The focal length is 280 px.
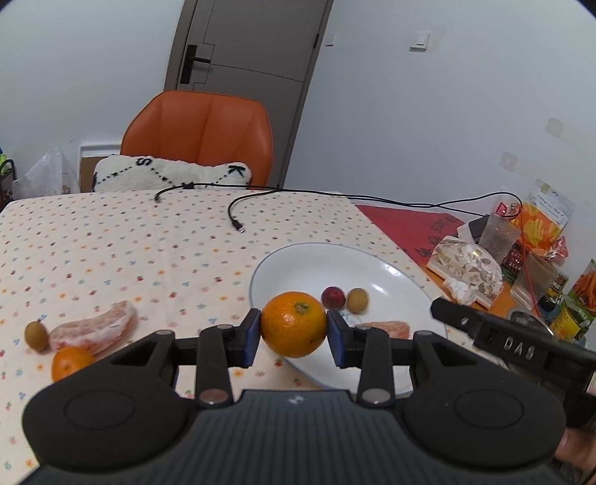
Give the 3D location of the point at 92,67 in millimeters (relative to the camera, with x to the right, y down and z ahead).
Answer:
(-1095, -974, 933)

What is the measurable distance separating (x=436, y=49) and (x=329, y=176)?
0.858 m

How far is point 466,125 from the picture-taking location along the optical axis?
0.738 meters

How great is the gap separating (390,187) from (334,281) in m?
0.886

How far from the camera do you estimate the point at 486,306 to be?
36.7 centimetres

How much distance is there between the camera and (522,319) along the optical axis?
0.297m

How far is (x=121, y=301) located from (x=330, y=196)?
18.40 inches

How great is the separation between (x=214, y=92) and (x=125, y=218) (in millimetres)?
1341

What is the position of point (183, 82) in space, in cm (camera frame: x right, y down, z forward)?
(-62.3, -92.0, 124.1)

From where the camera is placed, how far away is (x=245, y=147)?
758 millimetres

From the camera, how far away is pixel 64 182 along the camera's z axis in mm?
1025

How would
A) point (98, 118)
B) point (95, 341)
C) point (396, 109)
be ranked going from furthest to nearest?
point (98, 118) > point (396, 109) > point (95, 341)

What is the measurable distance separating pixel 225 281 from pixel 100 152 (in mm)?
1485

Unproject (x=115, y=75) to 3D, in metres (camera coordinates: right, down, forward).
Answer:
(-0.973, -0.938, 1.033)

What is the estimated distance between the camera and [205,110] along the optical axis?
29.62 inches

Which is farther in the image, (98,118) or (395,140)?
(98,118)

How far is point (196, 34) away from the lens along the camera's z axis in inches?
43.10

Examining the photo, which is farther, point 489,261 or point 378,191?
point 378,191

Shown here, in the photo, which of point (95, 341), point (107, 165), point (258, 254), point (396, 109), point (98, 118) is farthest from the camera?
point (98, 118)

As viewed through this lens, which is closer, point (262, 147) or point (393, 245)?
point (393, 245)

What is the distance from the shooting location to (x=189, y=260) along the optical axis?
30.4 cm

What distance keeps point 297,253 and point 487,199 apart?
2.421 ft

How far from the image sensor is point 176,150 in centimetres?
75.7
